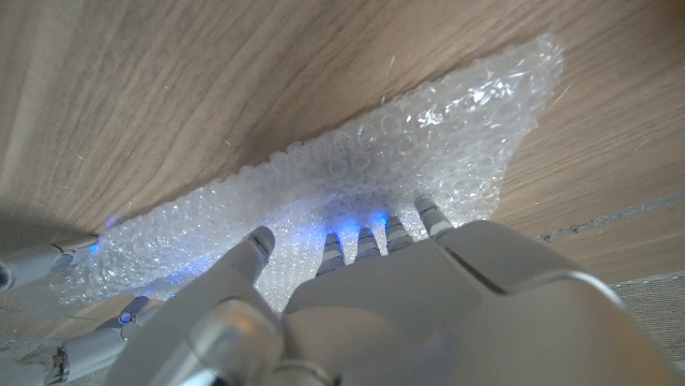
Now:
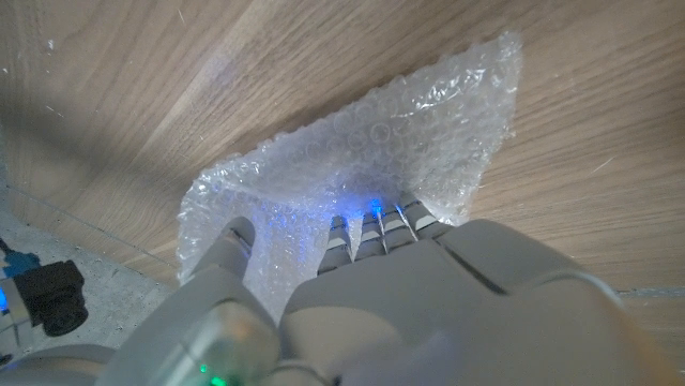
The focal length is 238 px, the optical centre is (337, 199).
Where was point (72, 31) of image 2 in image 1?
out of view
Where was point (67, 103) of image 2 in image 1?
out of view
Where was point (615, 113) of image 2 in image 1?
[581, 22]
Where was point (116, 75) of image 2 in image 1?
out of view
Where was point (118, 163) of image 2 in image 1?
out of view
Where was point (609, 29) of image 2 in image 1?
out of view
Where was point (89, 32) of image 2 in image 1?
out of view
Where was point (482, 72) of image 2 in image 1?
moved
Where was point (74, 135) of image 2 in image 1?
out of view
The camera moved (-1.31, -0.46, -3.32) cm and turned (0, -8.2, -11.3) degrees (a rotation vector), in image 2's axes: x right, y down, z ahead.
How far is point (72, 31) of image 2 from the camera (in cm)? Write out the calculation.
Same point in image 1: out of view, so can't triangulate
Depth by eye ≈ 14.0 cm
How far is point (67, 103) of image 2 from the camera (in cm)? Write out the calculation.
Same point in image 1: out of view, so can't triangulate
Depth by eye ≈ 18.3 cm
